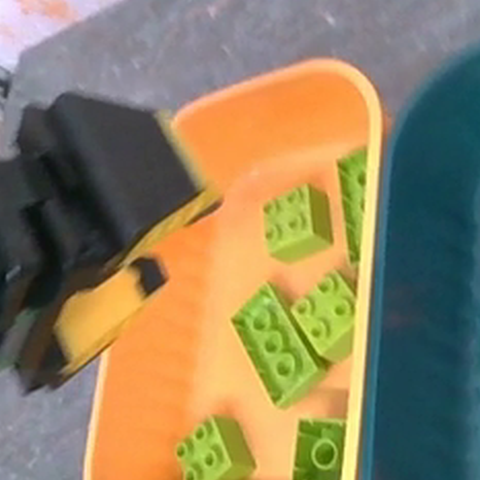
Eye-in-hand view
Is the measured width of the lime green brick @ (299, 229) below 3 inches?
A. No
B. Yes
=> B. Yes
Going from the lime green brick @ (299, 229) to the orange container @ (272, 132), what are the camera-frame left/right, up/down and forward/back distances?
A. left: 0 inches; down: 2 inches; forward: 1 inch
B. left: 0 inches; up: 2 inches; forward: 1 inch
=> B. left: 0 inches; up: 2 inches; forward: 1 inch
